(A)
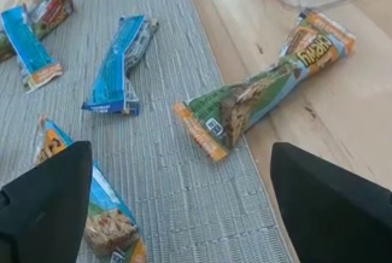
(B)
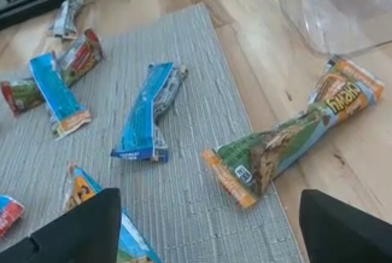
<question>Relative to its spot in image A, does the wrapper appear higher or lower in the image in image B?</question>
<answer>lower</answer>
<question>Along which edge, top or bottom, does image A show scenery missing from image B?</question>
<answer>bottom</answer>
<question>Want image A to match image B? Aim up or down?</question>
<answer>up</answer>
